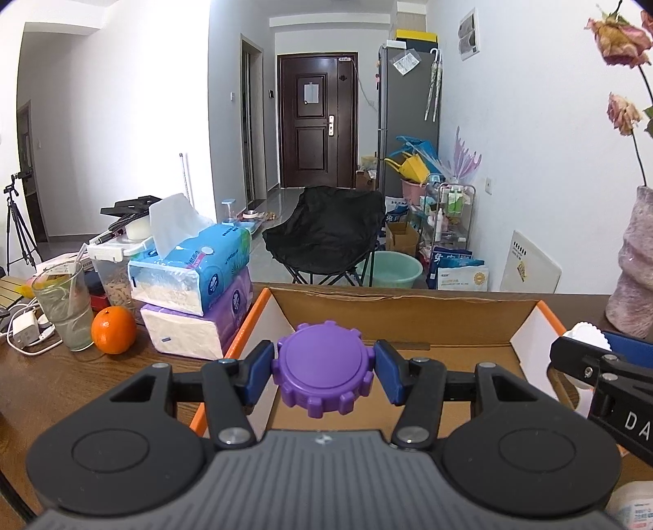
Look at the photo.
Q: Estimate, in the real 3D scene, the distance from pixel 222,67 to pixel 400,379. Give it in feet.
A: 9.9
Q: Please tell me the depth of pixel 356,24 as seen from the camera. Give it in feet.
A: 10.5
Q: Can you tell how far pixel 460,57 is from the camera? Give it in feet.
A: 5.4
Q: Please identify which of pixel 485,133 and pixel 400,379 is nearest the camera.
A: pixel 400,379
Q: Out of pixel 426,218 and pixel 345,108, which one is the farther away?
A: pixel 345,108
